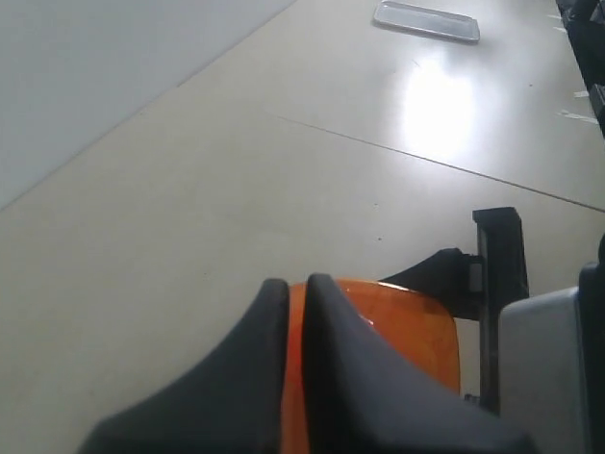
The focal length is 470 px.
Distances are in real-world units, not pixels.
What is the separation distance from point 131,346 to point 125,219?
0.532 ft

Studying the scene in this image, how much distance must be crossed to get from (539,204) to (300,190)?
0.312m

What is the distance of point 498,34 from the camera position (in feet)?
3.551

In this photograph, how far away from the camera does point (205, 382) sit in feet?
0.231

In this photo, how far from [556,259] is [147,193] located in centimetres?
47.4

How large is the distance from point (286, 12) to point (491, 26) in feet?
1.605

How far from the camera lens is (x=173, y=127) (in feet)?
2.158

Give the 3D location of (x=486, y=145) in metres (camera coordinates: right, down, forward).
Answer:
(0.278, -0.123, 0.716)

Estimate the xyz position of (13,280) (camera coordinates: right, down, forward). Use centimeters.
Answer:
(-26.5, 4.9, 44.2)

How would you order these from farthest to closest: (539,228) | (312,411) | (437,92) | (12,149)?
(437,92) > (539,228) > (12,149) > (312,411)

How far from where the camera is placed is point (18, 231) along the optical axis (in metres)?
0.486

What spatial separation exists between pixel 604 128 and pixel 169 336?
2.572 feet

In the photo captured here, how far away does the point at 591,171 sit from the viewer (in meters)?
0.690

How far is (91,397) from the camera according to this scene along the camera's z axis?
371 millimetres

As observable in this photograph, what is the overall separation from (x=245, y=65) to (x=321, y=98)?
16.1cm

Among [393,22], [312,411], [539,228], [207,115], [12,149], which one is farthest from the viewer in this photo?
[393,22]

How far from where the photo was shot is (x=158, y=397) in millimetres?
66

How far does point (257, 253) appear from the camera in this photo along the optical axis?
1.640ft

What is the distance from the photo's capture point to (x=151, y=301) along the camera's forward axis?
0.441 meters

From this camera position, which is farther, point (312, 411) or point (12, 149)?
point (12, 149)

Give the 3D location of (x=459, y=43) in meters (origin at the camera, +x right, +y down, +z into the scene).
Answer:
(0.339, -0.397, 1.017)

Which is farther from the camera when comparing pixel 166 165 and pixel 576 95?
pixel 576 95

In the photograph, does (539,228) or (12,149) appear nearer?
(12,149)
